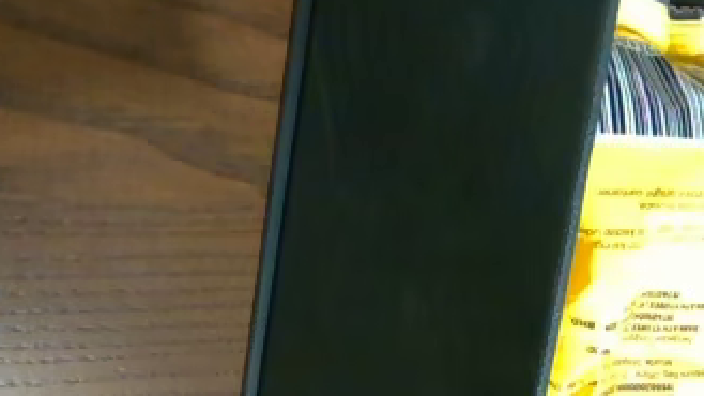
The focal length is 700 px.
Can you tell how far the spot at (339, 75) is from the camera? 14.6 centimetres
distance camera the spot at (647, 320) 12.3 centimetres
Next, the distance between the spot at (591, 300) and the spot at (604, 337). 0.8 centimetres
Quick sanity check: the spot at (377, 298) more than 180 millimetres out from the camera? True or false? false
